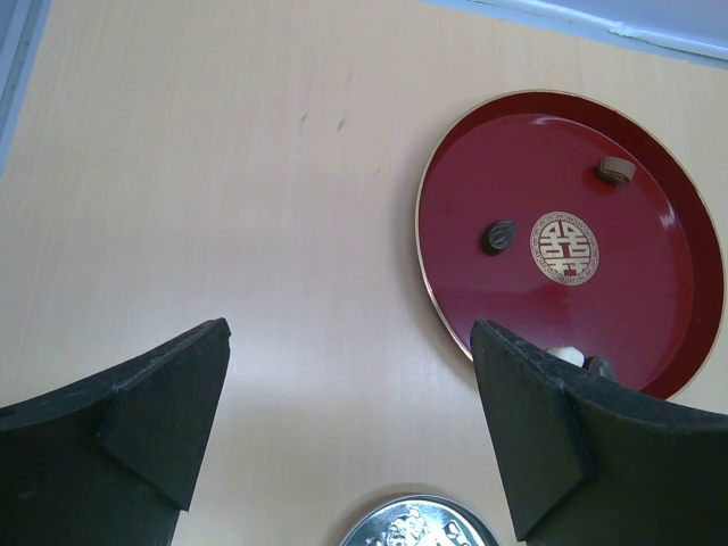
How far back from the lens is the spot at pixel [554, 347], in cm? roughly 37.6 cm
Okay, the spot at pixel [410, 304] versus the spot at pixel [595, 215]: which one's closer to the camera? the spot at pixel [410, 304]
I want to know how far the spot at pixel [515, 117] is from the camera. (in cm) roughly 42.8 cm
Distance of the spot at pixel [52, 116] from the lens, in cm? roughly 34.4 cm
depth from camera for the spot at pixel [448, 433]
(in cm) roughly 34.5 cm
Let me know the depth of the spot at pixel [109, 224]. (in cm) roughly 33.3 cm
